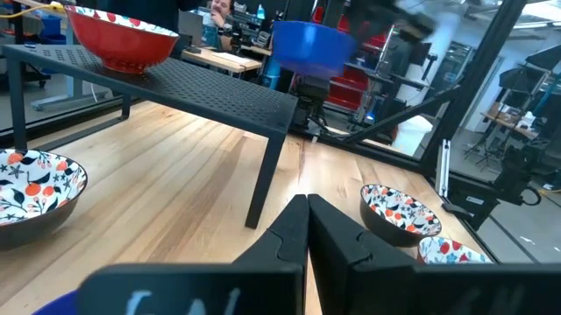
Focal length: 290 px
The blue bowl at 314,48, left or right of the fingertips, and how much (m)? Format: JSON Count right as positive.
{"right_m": 0.030}

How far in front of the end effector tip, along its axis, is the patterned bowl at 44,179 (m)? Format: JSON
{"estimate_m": 0.162}

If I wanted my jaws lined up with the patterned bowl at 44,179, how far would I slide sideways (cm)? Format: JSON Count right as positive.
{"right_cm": -25.1}

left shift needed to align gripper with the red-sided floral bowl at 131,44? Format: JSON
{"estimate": true}

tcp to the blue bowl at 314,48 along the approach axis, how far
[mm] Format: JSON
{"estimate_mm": 308}

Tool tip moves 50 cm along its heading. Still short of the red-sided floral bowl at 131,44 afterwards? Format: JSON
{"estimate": false}

